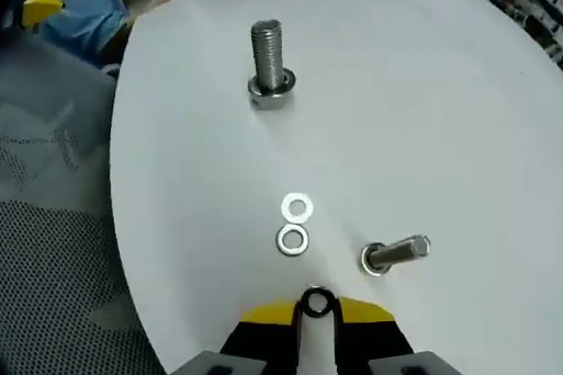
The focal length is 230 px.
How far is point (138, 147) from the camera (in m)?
0.16
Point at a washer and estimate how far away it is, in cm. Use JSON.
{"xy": [294, 197], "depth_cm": 14.3}
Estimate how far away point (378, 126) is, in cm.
16.5
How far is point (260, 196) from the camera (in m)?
0.14
